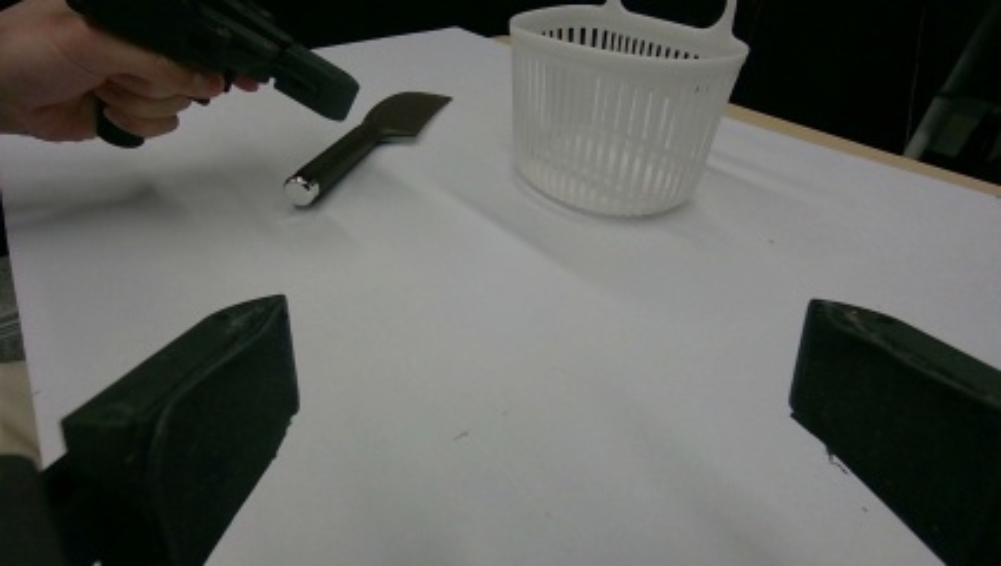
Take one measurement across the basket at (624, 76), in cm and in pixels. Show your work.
Actual size ≈ 12.1 cm
Edge pixels: (513, 108), (723, 108)
Size in the image = 723 − 513 = 210 px
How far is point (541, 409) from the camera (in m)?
0.200
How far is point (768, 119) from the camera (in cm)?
50.2
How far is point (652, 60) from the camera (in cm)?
25.3
